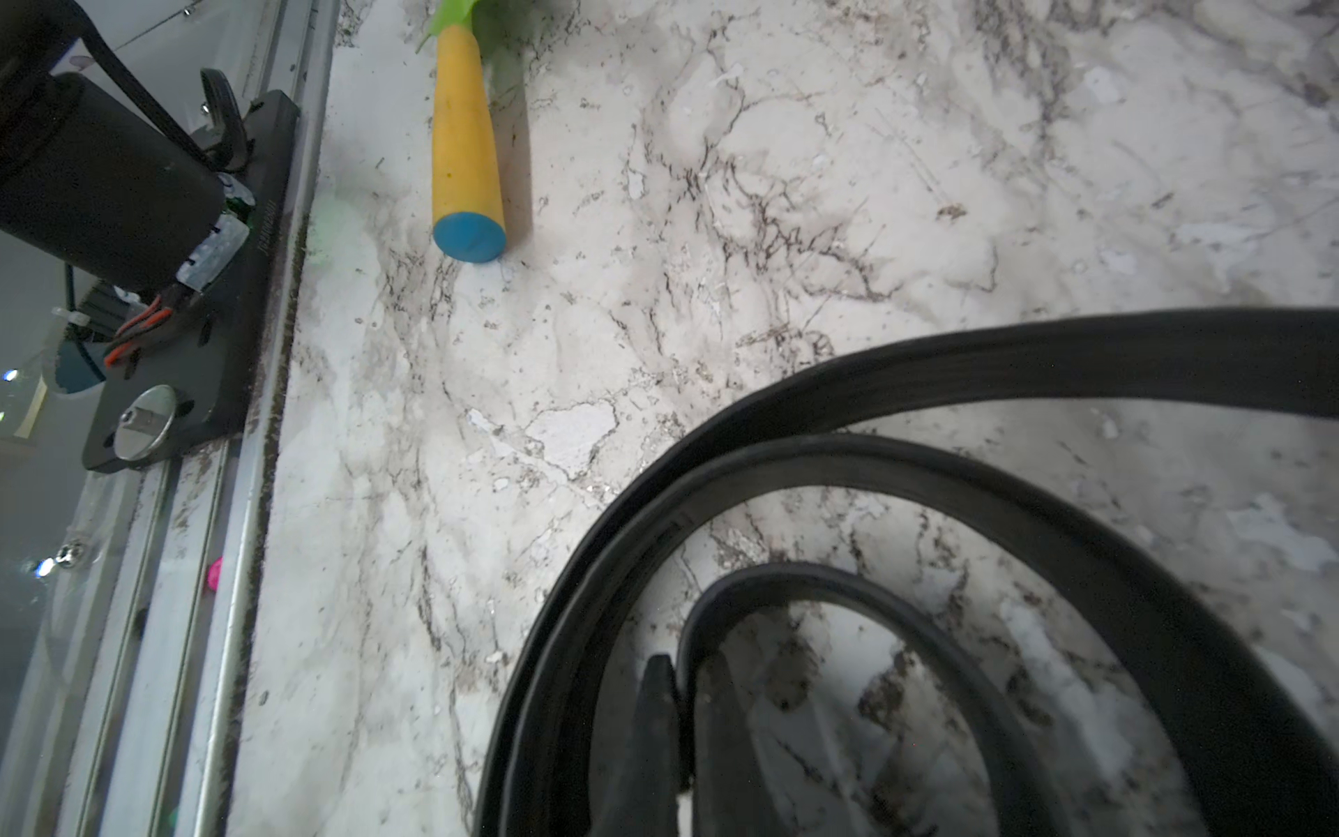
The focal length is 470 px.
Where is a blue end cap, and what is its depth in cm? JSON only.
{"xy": [467, 234], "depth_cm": 17.1}
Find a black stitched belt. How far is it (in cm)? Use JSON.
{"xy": [1146, 626], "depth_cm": 9.3}
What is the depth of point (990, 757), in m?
0.095
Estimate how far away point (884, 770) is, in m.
0.100
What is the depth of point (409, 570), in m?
0.148
